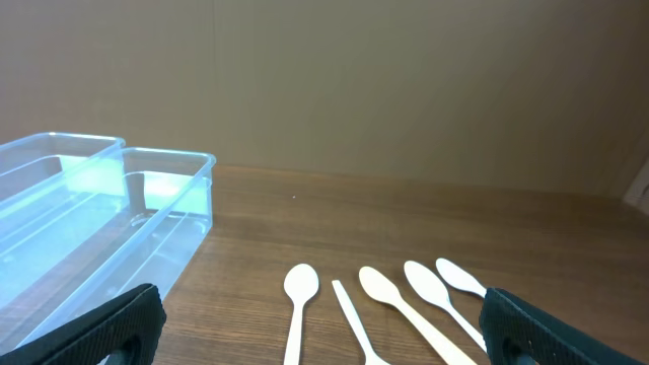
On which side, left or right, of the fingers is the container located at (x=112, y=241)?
I'd say left.
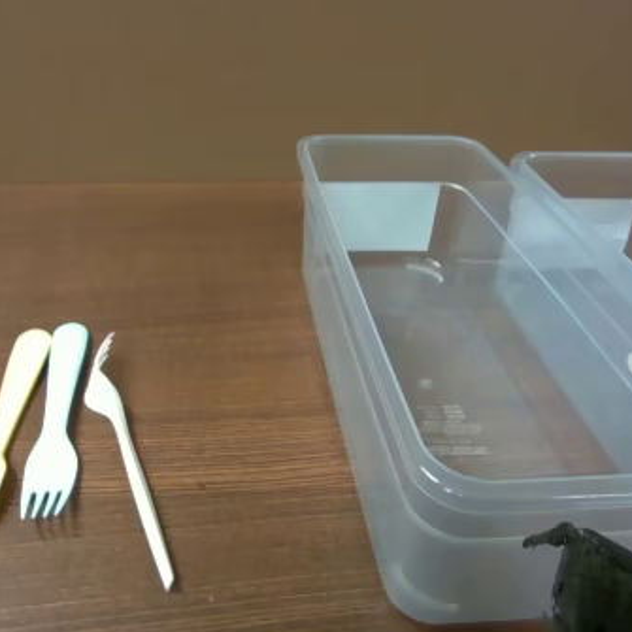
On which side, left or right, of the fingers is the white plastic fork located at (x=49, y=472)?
I'd say left.
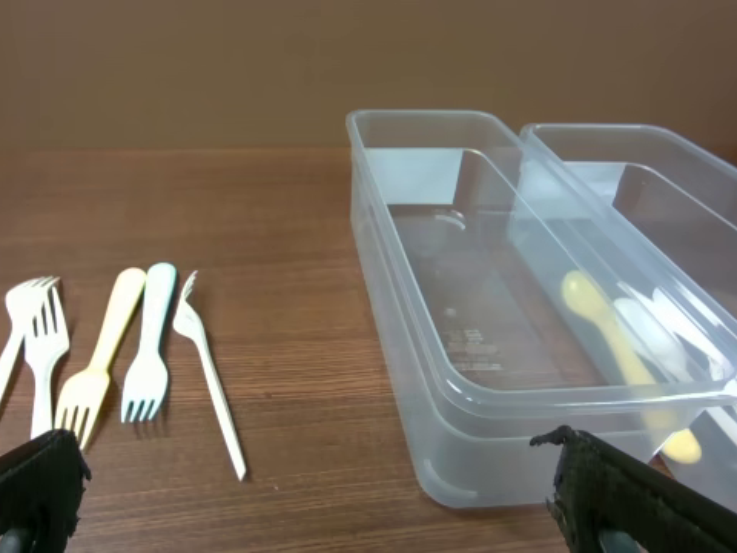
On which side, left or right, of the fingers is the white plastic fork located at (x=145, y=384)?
I'd say left.
